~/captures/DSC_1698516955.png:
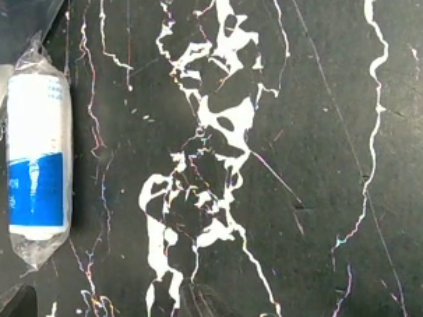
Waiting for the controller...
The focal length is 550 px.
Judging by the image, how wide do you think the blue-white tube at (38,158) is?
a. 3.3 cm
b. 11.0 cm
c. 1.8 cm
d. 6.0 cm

a.

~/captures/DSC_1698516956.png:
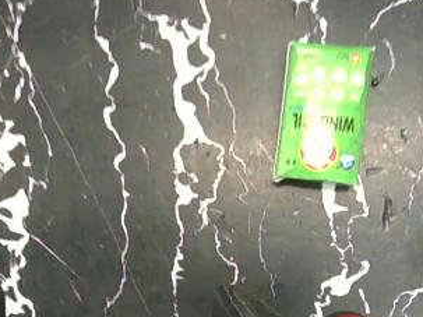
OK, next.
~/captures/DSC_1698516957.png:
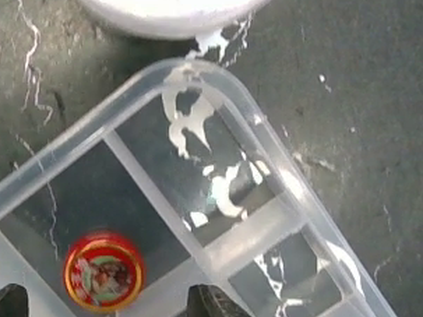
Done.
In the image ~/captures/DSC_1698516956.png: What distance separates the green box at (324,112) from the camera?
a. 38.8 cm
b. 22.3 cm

b.

